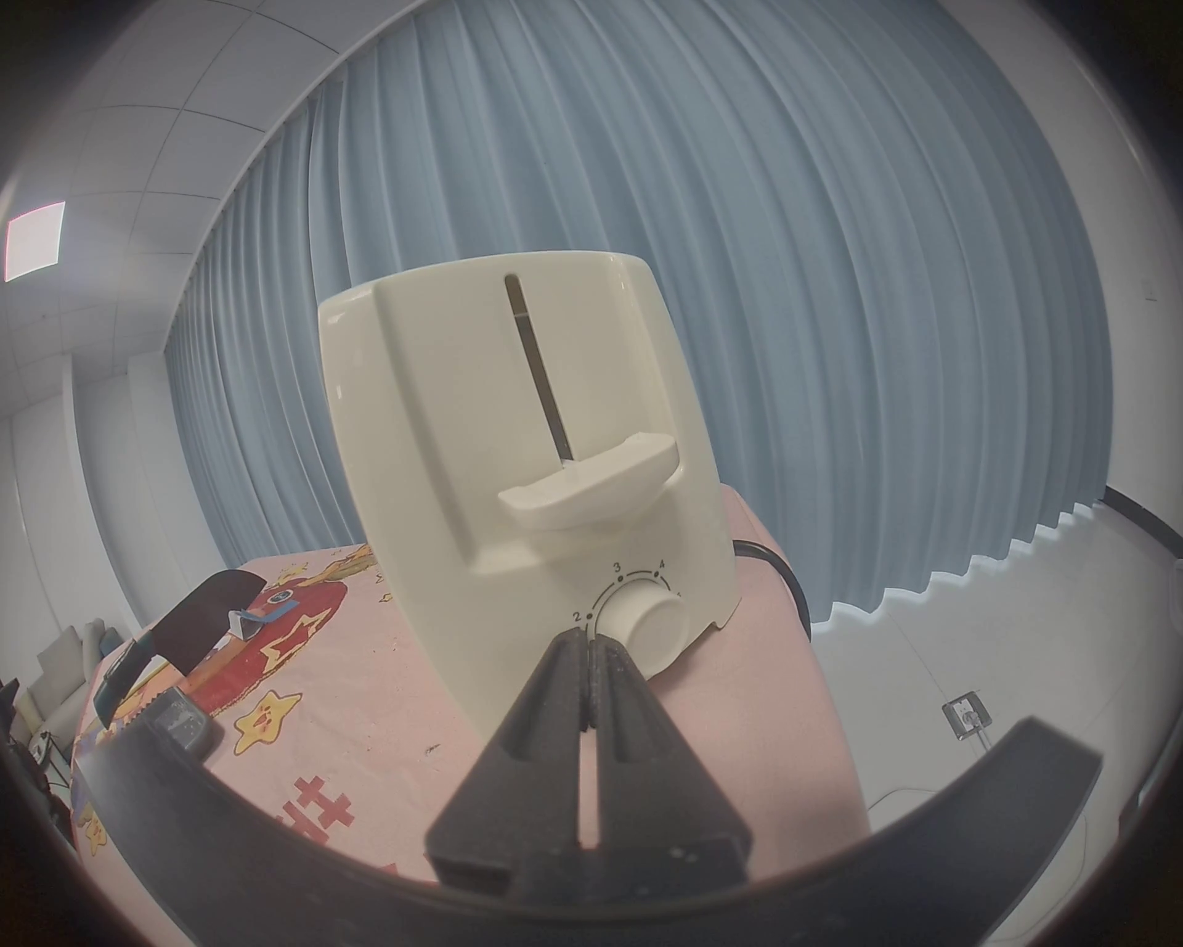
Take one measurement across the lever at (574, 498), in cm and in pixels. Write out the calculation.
True size ≈ 4.5 cm
Edges: (517, 521), (679, 458)
Size in pixels = √((679 − 517)² + (521 − 458)²) = 174 px
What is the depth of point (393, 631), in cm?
18.9
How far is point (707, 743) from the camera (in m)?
0.08
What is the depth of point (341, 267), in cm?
82.9
